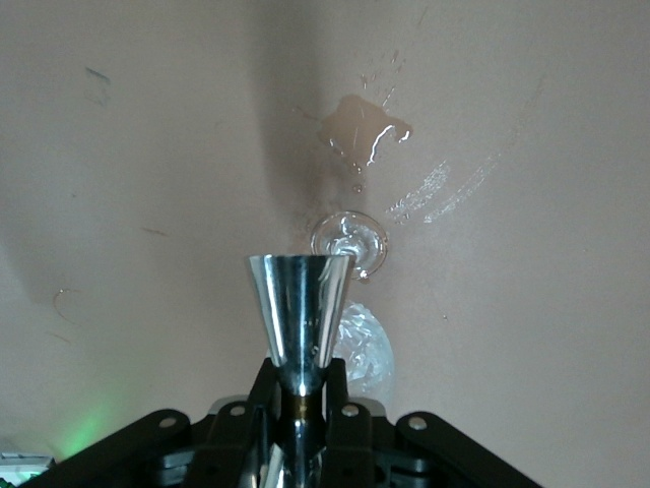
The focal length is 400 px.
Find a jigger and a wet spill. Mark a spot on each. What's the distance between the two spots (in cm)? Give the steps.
Jigger: pixel (300, 315), depth ≈ 12.8 cm
Wet spill: pixel (360, 127), depth ≈ 29.8 cm
Difference across the image ≈ 11.8 cm
Depth difference = 29.8 − 12.8 = 17.0 cm
Total distance = √(difference across the image² + depth difference²) = √(11.8² + 17.0²) = 20.7 cm
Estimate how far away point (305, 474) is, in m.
0.131
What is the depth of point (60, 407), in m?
0.554
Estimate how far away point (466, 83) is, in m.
0.273
